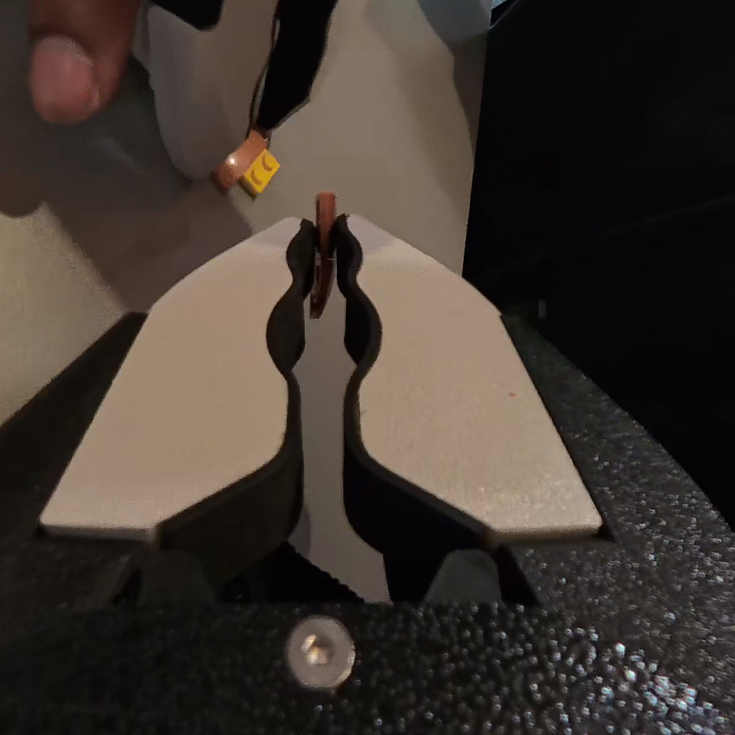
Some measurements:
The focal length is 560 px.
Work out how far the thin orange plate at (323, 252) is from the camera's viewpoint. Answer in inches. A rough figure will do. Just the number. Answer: 5
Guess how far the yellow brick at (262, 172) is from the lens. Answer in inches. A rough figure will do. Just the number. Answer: 7
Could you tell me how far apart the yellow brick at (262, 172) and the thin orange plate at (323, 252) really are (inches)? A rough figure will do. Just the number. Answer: 2
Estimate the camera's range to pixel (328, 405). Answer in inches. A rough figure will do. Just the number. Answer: 7
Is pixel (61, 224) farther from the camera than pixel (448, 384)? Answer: yes
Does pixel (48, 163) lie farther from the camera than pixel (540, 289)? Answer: no
